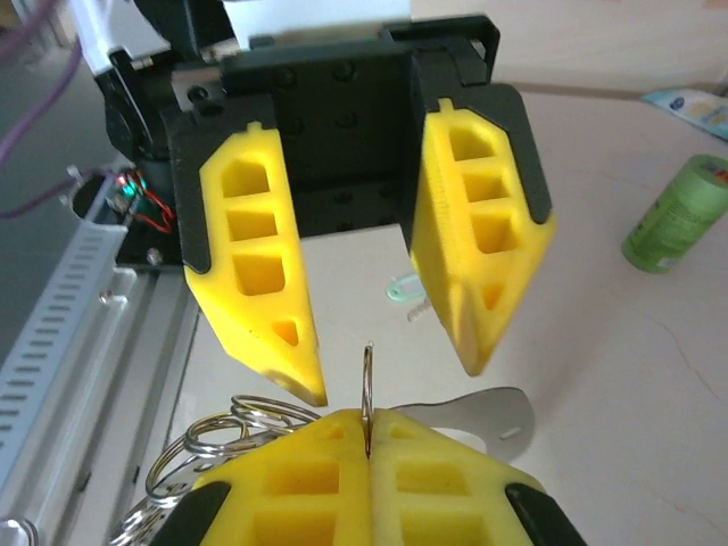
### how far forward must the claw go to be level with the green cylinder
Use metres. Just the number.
0.292

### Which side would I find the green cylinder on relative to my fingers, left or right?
right

